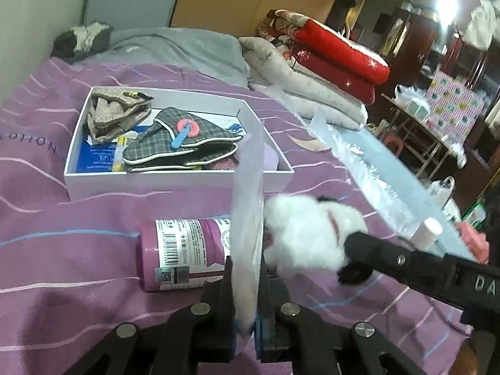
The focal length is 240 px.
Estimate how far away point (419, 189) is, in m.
0.82
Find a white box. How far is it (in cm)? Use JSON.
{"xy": [81, 185], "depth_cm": 19.1}
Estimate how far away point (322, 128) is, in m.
0.55
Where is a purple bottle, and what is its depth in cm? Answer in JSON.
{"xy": [178, 254], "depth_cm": 15.8}
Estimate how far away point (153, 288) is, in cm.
15.8
